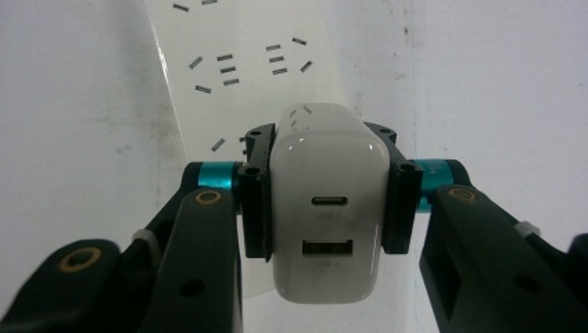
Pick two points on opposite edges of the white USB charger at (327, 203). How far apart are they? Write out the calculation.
True span ≈ 3.1 cm
Edges: (272, 203), (384, 203)
Span in the image = 384 − 272 = 112 px
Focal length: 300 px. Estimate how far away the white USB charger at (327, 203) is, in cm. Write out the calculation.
Distance from the camera = focal length × true span ÷ span in the image = 300 × 3.1 ÷ 112 = 8.3 cm
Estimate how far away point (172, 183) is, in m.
0.171
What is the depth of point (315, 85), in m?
0.157
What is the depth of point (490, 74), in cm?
21.0
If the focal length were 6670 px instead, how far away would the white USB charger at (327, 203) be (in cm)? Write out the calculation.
Distance from the camera = focal length × true span ÷ span in the image = 6670 × 3.1 ÷ 112 = 184.6 cm
